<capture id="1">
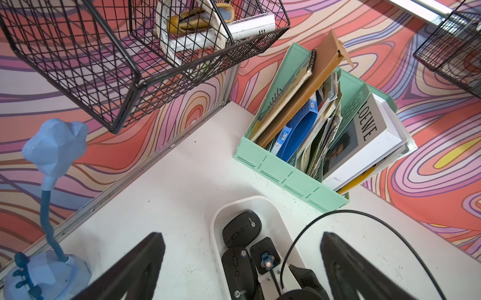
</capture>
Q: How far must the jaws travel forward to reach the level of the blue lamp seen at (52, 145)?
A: around 2.6in
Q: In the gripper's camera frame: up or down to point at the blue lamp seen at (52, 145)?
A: up
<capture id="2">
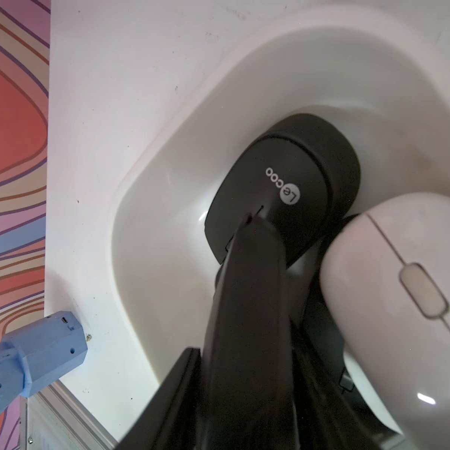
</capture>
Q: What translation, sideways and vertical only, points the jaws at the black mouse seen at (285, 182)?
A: right 0.8in / up 2.0in
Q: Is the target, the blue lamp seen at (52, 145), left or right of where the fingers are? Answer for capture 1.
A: left
